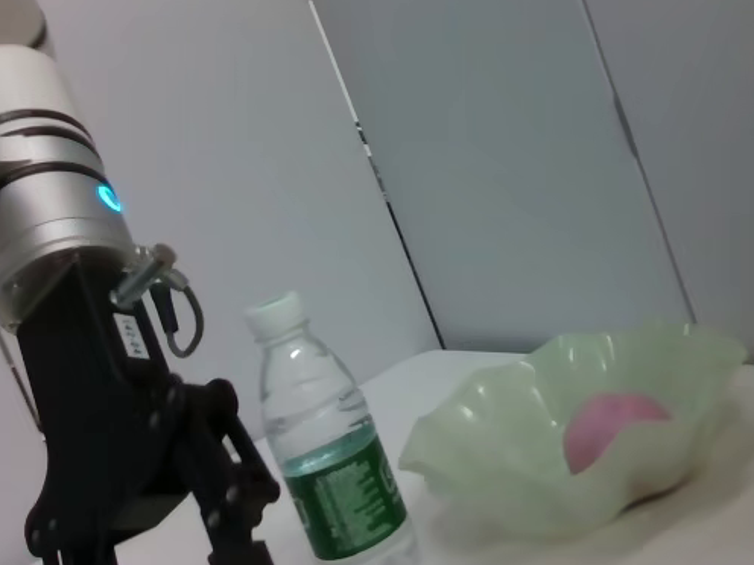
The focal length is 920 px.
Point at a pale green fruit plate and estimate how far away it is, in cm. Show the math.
Position in the image: (593, 433)
Endpoints: (435, 492), (739, 363)
Size in the image = √((739 − 435)² + (492 − 363)²) = 330 px
Actual size ≈ 19.0 cm
Depth = focal length × actual size / size in the image = 920 × 19.0 / 330 = 53.0 cm
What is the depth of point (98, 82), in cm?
87.3
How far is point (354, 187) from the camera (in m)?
0.997
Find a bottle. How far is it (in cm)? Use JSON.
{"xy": [329, 473], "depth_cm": 51.6}
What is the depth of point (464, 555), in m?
0.534
